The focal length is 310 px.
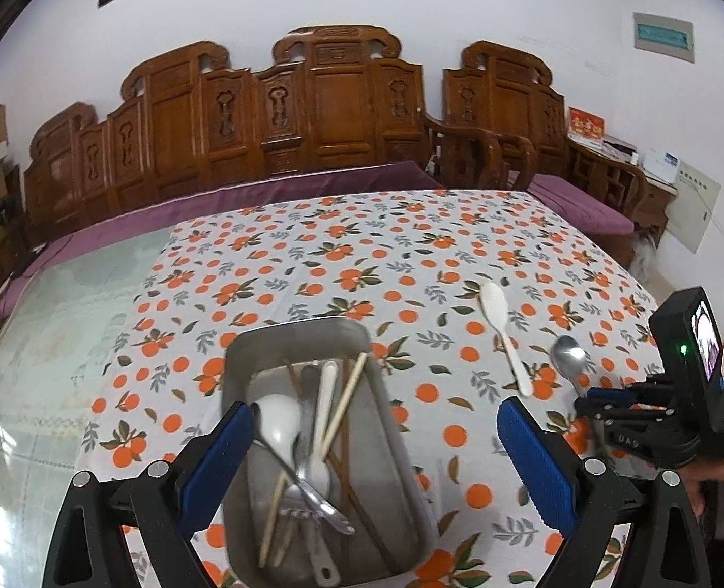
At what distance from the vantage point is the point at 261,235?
0.519m

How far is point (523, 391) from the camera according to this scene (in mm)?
256

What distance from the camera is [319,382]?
0.887 ft

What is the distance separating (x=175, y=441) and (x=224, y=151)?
1181mm

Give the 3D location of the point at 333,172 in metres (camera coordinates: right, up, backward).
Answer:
(-0.111, 0.469, -1.140)

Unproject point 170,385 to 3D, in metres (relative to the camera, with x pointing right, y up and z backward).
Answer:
(-0.203, -0.092, -0.274)

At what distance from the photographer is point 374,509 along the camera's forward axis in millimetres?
186

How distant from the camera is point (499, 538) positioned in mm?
159

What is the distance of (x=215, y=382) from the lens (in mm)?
279

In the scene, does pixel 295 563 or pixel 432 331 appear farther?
pixel 432 331

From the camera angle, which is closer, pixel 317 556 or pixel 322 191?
pixel 317 556

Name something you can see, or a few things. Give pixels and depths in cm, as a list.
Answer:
- steel tray (295,325): 26.8 cm
- carved wooden bench (327,112): 110.3 cm
- metal spoon (568,358): 27.3 cm

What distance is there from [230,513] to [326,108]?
1.298 meters

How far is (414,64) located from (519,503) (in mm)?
1469

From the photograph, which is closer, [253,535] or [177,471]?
[177,471]

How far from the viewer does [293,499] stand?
0.175 meters

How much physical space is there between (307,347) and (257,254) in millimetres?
240

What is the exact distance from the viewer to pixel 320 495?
0.574 feet
